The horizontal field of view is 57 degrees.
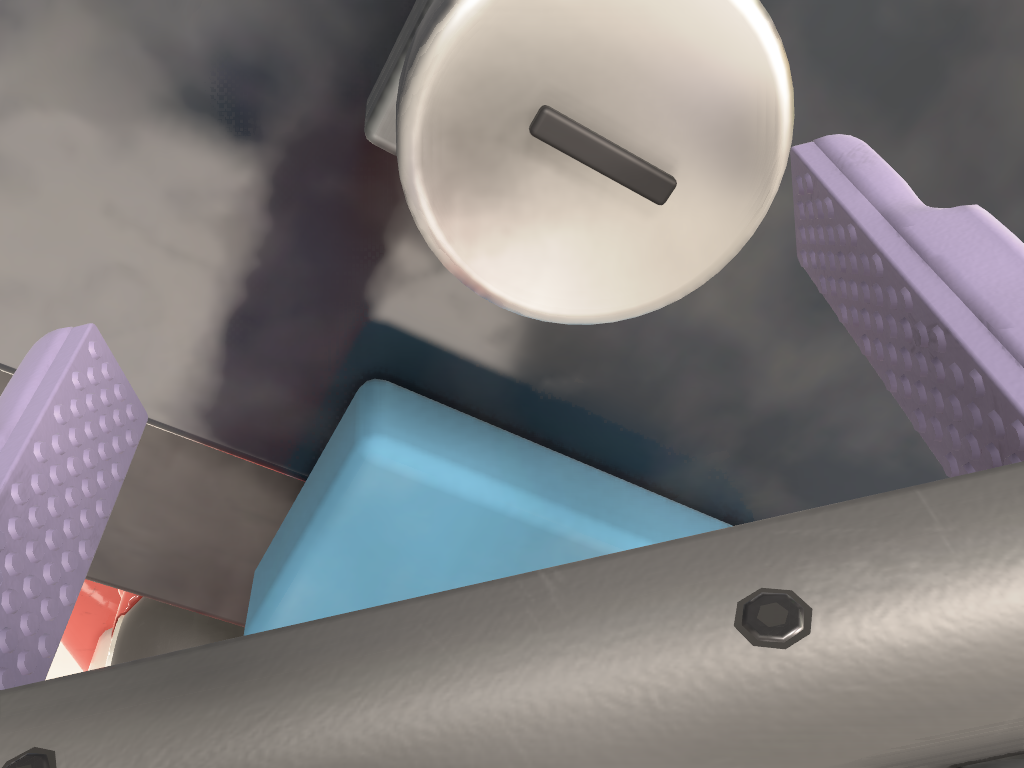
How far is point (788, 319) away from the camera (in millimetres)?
257

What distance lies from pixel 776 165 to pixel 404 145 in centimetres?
6.2

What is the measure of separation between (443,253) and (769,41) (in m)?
0.062

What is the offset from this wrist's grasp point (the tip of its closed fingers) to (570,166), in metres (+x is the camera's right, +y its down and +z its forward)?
(0.020, -0.020, 0.002)

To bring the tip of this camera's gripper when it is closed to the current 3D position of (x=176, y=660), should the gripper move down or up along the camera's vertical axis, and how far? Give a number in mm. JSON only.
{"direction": "down", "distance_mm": 35}

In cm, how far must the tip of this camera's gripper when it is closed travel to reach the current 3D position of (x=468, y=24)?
4.0

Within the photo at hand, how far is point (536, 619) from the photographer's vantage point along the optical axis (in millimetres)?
64

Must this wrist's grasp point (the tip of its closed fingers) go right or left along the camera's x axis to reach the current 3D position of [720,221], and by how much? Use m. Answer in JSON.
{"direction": "right", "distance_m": 0.046}

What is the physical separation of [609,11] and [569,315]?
0.168ft

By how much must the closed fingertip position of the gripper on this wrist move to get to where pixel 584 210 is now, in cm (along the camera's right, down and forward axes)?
(2.2, -1.4, 0.6)

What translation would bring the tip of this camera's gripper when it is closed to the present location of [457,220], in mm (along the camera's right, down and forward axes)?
(1, -12, 5)

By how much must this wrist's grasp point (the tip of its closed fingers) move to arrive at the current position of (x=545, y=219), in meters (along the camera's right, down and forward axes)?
(0.016, -0.012, 0.006)

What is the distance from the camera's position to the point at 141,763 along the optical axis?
0.062m

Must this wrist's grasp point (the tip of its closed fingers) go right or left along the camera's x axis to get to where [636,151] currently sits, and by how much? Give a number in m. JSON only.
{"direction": "right", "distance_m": 0.030}

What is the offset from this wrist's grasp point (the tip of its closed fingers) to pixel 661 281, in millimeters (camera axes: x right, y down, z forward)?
(36, -3, 15)

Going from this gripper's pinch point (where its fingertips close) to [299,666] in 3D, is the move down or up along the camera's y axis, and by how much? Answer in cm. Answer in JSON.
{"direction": "down", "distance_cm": 3.5}

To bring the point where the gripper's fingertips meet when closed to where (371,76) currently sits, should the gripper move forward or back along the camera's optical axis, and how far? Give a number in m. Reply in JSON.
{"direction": "forward", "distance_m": 0.060}

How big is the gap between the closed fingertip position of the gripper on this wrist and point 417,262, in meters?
0.087

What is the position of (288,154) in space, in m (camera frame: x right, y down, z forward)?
(-0.052, -0.053, 0.219)

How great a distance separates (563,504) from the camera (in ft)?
0.802
